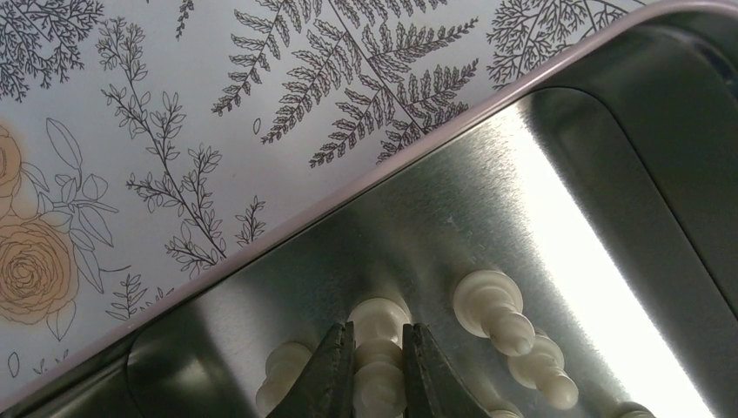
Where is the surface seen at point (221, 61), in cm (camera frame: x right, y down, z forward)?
(-5.0, -4.9, 12.5)

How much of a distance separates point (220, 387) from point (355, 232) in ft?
0.23

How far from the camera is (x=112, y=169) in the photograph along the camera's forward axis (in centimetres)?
13.0

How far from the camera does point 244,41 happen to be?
0.407 feet

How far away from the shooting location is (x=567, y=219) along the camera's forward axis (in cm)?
11.3

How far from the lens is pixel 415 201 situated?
117 mm

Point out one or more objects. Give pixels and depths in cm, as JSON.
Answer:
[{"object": "tin", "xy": [540, 174], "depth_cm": 11.3}]

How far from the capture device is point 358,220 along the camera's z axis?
0.389 ft

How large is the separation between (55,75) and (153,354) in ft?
0.34

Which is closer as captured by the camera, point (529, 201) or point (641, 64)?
point (641, 64)

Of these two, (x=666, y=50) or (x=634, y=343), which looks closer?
(x=666, y=50)

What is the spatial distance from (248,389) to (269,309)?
0.03 metres

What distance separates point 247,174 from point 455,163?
68mm

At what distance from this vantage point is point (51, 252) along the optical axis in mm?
134

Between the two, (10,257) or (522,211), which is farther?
(10,257)

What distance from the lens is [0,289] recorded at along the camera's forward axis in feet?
0.45

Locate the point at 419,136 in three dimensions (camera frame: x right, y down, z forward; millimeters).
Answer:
(16, -23, 121)

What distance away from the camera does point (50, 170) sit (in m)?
0.13
